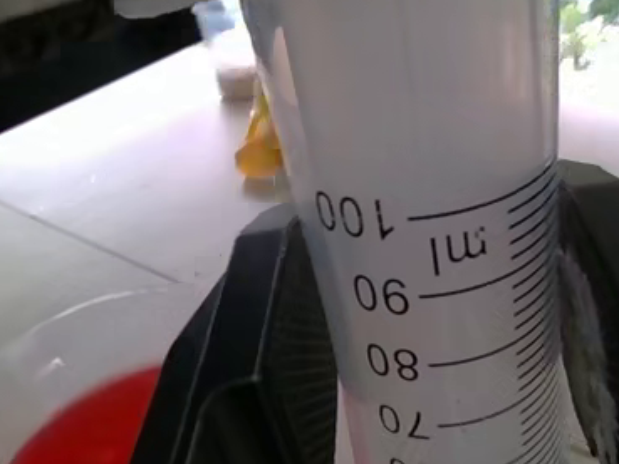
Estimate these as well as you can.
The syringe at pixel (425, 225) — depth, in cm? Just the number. 7.2
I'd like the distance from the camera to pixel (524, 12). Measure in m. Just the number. 0.065
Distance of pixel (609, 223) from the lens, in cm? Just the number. 7.1
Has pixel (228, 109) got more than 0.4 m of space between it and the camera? Yes.
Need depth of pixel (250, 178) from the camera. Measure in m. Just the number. 0.536
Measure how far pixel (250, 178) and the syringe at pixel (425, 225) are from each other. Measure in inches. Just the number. 18.5
